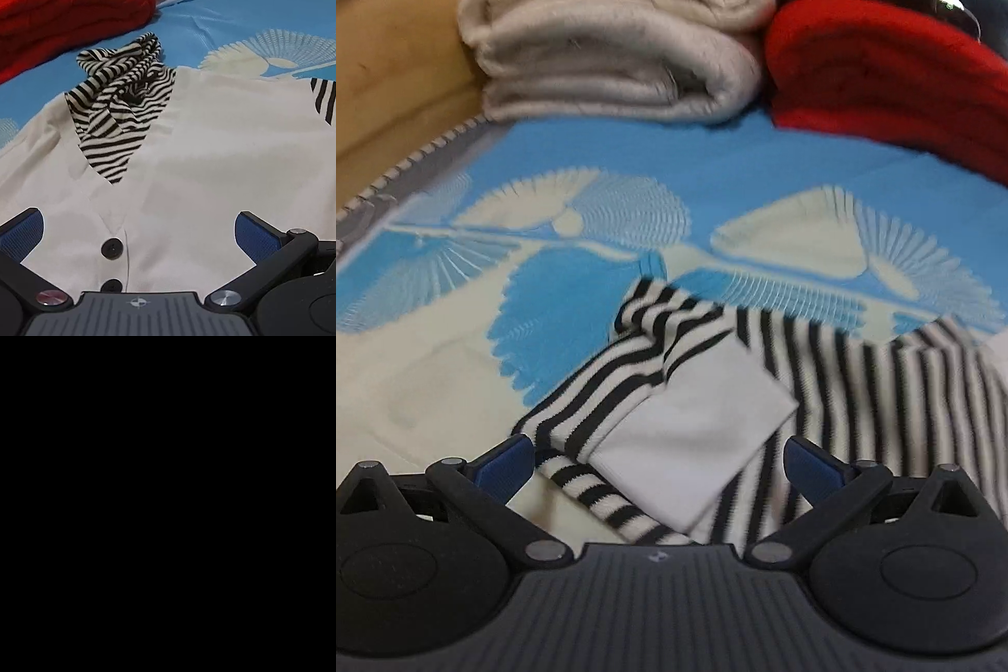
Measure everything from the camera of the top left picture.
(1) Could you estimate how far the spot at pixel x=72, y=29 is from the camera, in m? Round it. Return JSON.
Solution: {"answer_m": 0.74}
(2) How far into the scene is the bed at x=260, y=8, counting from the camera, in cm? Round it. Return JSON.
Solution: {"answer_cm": 65}
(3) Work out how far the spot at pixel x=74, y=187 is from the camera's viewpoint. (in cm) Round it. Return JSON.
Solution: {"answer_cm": 35}
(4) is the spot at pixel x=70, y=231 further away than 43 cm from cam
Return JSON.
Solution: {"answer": false}
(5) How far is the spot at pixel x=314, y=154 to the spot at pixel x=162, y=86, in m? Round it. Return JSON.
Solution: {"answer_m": 0.28}
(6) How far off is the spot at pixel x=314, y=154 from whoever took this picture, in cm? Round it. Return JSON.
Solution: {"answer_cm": 27}
